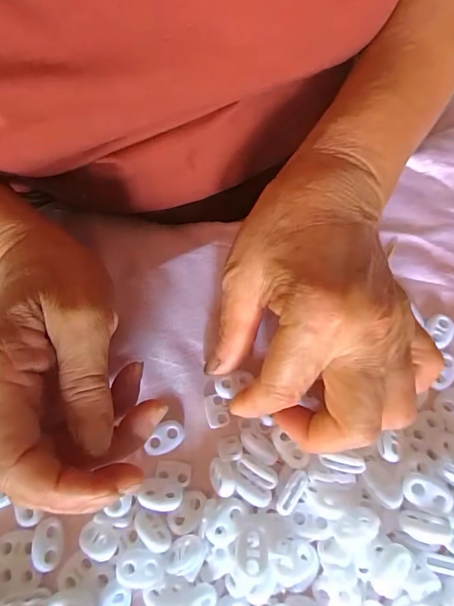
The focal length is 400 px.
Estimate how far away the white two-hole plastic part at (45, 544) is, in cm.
19.5
